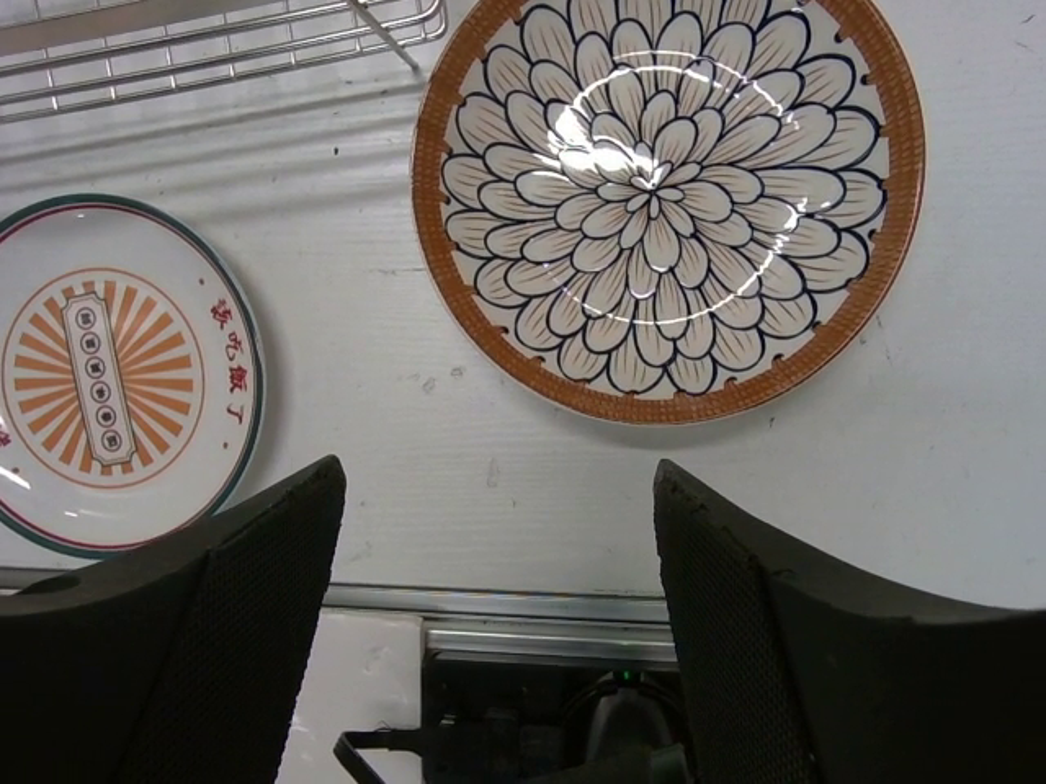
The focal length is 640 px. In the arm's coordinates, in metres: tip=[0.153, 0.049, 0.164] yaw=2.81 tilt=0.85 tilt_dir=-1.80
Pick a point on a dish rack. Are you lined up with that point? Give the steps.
Dish rack: at (74, 56)
Spot straight below the gripper: (551, 421)
Error right in the picture ≈ -0.240 m
Error up in the picture ≈ 0.180 m
Picture right, in the arm's axes = (cos(yaw), sin(yaw)) = (cos(2.81), sin(2.81)) = (-0.946, 0.326)
Picture up, in the arm's axes = (-sin(yaw), cos(yaw)) = (-0.326, -0.946)
Move = error right · picture right + error up · picture up = -0.240 · (-0.946, 0.326) + 0.180 · (-0.326, -0.946) = (0.168, -0.249) m
New position = tip + move = (0.153, 0.049) + (0.168, -0.249) = (0.321, -0.200) m
Distance to move = √(0.168² + (-0.249)²) = 0.300 m
Lined up (within 0.02 m)? 0.300 ≥ 0.02, so no
